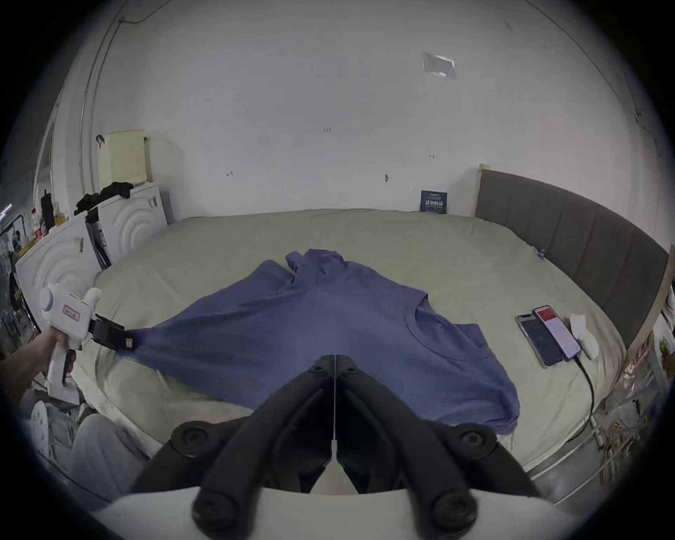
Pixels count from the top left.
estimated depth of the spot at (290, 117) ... 930 millimeters
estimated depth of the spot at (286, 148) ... 1030 millimeters
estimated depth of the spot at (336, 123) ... 948 millimeters
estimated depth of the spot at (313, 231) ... 773 millimeters
